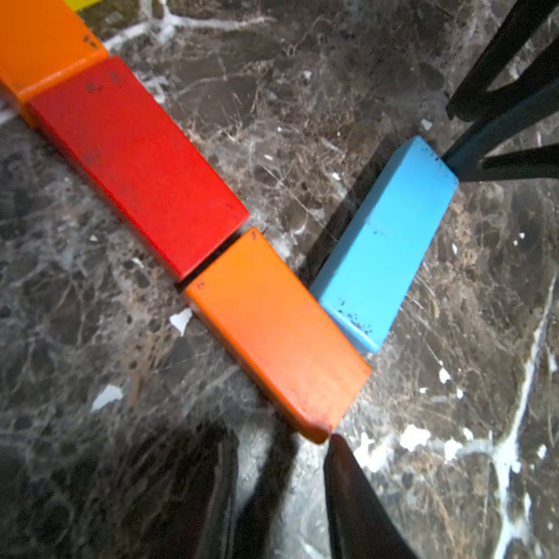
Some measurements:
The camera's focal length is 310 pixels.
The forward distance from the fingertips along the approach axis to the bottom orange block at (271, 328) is 15 mm.
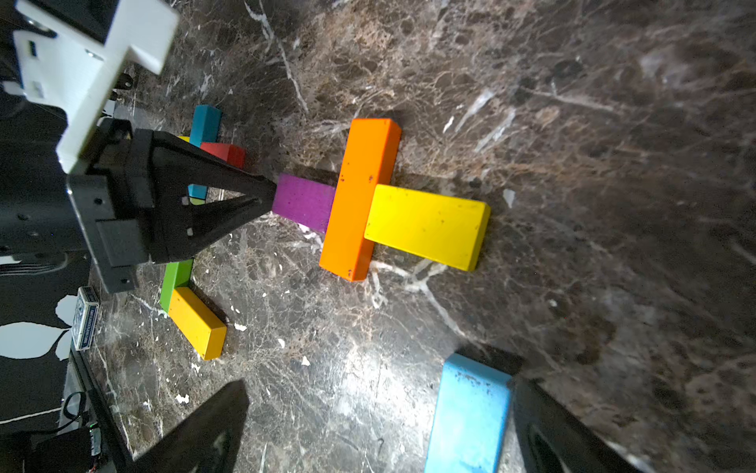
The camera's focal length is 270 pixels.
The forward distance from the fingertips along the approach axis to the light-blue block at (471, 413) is 10 mm.
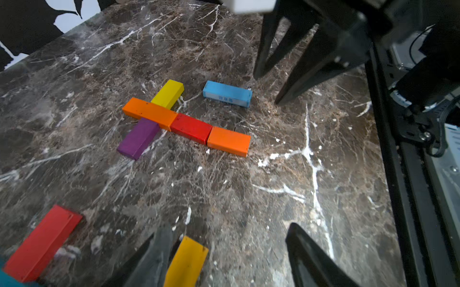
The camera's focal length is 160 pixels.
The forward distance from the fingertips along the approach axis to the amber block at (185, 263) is 30 mm.
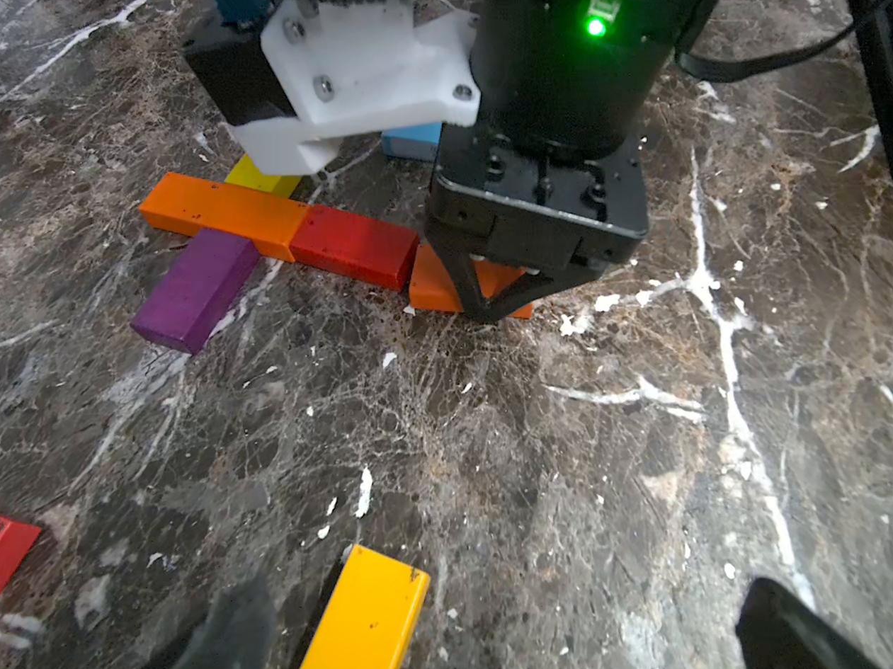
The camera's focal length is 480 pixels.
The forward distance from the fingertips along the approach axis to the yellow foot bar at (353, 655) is 32 mm.
